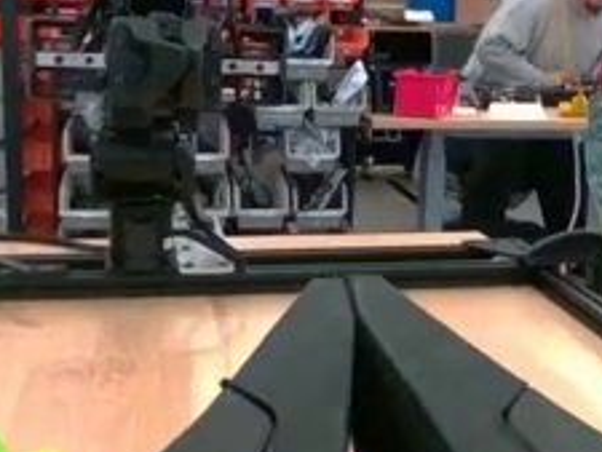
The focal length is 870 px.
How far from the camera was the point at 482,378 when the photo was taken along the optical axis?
77 mm

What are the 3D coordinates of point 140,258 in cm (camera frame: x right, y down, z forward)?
(-14.7, 2.9, 78.2)

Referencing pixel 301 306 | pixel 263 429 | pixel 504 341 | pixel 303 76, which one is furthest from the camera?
pixel 303 76

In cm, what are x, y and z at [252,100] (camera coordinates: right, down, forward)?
(-15.6, -40.0, 270.5)

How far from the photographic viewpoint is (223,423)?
6.8 cm

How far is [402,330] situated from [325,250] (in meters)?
0.803

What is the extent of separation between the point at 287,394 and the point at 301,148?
2.682 metres

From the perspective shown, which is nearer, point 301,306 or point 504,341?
point 301,306

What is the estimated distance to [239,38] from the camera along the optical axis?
8.693 ft

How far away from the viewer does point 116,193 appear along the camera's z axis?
76.3 centimetres

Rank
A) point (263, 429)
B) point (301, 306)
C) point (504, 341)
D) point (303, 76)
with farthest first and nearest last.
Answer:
1. point (303, 76)
2. point (504, 341)
3. point (301, 306)
4. point (263, 429)

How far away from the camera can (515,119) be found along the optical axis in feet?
9.666

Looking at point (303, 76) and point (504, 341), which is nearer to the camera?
point (504, 341)

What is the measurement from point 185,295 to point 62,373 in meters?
0.188

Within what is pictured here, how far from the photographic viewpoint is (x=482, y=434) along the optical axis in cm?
6.7

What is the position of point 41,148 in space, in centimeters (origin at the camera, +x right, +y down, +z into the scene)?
(-93.2, -27.8, 302.4)

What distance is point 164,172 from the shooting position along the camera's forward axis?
2.444 ft

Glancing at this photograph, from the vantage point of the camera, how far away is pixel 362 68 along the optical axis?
2.759m

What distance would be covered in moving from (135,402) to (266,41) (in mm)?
2193

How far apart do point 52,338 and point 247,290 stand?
7.68 inches

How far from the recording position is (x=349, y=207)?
2.903m

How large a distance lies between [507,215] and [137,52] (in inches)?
114.24
